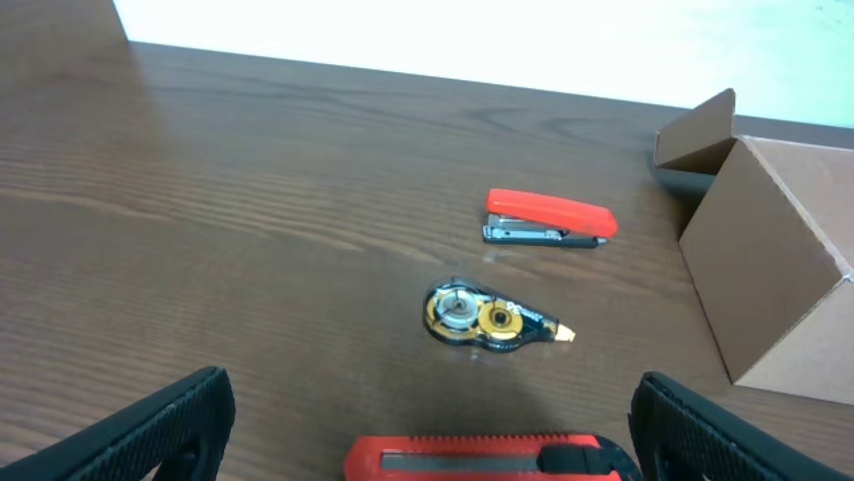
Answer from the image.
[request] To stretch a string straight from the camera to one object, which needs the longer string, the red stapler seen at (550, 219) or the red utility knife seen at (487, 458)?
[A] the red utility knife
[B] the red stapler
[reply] [B]
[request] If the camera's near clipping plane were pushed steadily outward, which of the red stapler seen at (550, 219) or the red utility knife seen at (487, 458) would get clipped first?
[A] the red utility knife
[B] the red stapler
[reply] [A]
